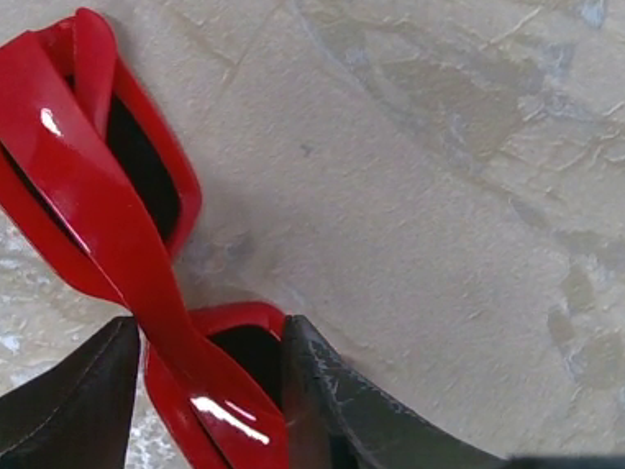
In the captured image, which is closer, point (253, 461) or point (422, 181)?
point (253, 461)

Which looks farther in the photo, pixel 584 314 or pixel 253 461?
pixel 584 314

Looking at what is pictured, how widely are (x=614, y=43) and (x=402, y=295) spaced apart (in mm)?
91

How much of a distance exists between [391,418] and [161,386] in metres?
0.085

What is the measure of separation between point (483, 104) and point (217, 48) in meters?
0.074

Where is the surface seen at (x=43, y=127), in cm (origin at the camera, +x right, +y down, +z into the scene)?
(-5.8, -2.3, 13.2)

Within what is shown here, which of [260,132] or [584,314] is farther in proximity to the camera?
[584,314]

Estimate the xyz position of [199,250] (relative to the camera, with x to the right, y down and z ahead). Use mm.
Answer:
(-30, 4, 168)

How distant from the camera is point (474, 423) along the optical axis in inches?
7.80

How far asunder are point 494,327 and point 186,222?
96 mm

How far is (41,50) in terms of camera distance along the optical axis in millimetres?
132

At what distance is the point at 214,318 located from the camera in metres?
0.161

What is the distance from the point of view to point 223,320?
16.1 cm

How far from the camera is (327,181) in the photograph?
0.567 feet

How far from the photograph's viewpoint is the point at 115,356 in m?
0.113

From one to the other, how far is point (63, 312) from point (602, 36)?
165mm

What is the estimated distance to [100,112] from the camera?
14.0 cm

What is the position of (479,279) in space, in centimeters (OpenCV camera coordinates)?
(4.7, 1.3, 18.9)

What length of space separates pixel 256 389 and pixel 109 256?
0.159 ft

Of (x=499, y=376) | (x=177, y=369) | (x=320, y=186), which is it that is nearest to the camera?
(x=177, y=369)

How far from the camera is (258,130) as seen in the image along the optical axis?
16.6 cm

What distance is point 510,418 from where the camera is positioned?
20.1cm

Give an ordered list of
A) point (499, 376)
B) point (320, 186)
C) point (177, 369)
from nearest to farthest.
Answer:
point (177, 369), point (320, 186), point (499, 376)
